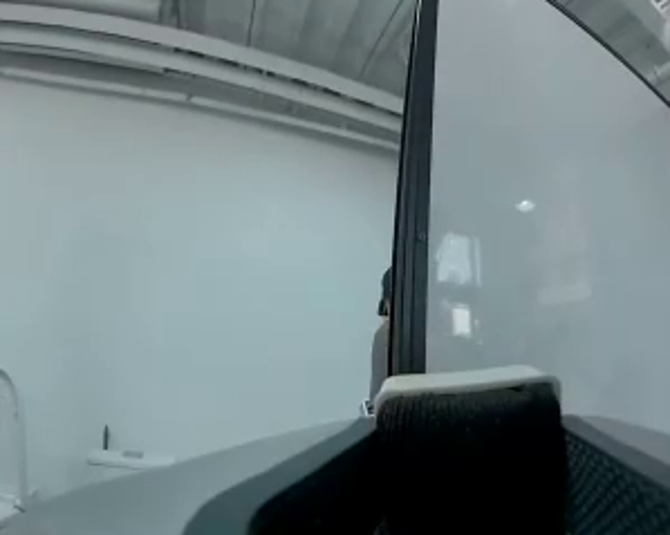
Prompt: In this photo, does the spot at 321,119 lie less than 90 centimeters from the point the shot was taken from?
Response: No.

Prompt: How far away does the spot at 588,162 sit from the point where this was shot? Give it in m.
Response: Around 0.288 meters.

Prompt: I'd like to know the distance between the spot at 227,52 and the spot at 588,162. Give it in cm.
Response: roughly 180.8 centimeters

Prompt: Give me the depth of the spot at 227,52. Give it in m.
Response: Its depth is about 1.576 meters.

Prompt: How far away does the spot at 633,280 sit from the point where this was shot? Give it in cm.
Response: Around 27.0 centimeters.

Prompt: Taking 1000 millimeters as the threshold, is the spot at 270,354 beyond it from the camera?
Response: Yes.

